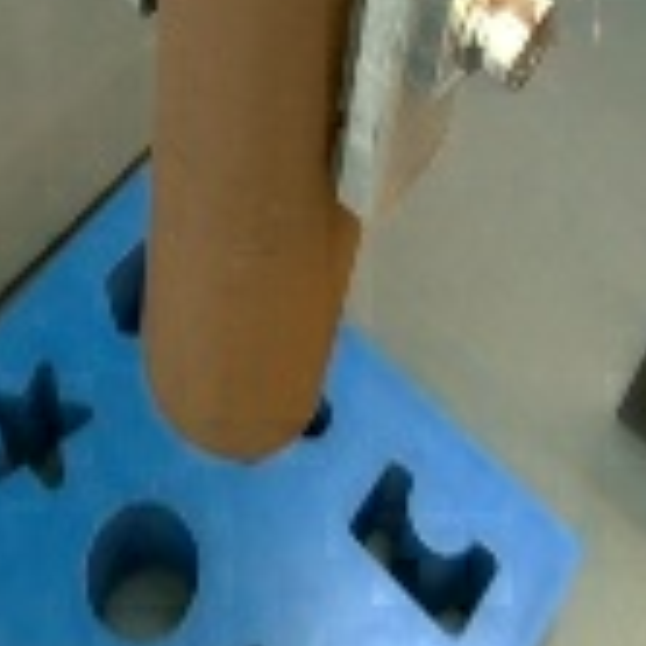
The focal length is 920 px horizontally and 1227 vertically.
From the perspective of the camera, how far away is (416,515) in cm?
36.4

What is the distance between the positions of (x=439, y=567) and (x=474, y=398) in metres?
0.098

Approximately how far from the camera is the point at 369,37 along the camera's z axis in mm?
117

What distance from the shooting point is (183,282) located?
0.156 metres

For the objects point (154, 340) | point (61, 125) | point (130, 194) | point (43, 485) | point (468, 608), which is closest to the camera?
point (154, 340)

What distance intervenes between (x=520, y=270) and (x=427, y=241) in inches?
1.90

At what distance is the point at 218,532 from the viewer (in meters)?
0.353

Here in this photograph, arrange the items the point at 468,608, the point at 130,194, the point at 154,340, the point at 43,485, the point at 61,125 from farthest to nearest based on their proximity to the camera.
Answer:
the point at 61,125, the point at 130,194, the point at 468,608, the point at 43,485, the point at 154,340

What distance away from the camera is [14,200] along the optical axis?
43.6cm

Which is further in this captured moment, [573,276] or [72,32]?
[573,276]

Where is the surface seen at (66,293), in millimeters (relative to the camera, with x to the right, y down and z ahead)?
(-113, -10, 393)

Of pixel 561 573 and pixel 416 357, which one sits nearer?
pixel 561 573

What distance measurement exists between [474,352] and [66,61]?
0.232m

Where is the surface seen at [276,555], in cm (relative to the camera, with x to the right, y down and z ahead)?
(-1.8, 6.6, 35.1)

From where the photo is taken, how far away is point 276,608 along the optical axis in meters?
0.342

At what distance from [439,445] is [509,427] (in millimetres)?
77

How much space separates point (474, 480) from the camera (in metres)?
0.372

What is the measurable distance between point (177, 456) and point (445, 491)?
0.347 ft

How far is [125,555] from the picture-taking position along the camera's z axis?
0.375 metres

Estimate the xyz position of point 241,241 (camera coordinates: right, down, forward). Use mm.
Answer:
(-13, -10, 145)

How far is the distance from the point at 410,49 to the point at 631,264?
402 mm

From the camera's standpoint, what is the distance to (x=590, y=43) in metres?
0.557

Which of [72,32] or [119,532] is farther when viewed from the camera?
[72,32]
